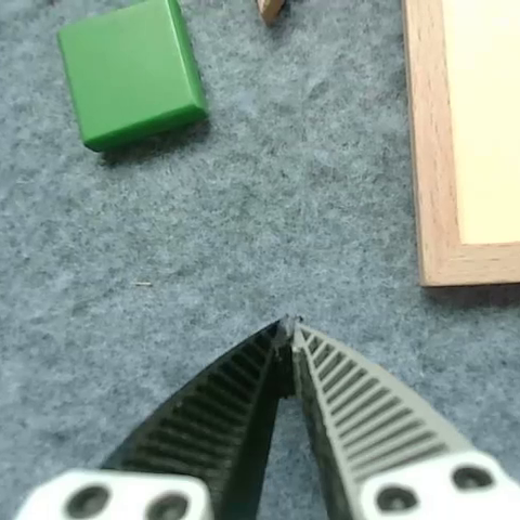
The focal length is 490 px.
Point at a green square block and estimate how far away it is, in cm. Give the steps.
Pixel: (131, 70)
Endpoints: (71, 90), (193, 56)
Apparent size = √((193 - 71)² + (90 - 56)²) = 127 px
Physical size ≈ 3.5 cm
Depth = focal length × physical size / apparent size = 490 × 3.5 / 127 = 13.5 cm
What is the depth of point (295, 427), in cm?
13.2
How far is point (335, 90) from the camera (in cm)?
13.8
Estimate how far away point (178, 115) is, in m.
0.13
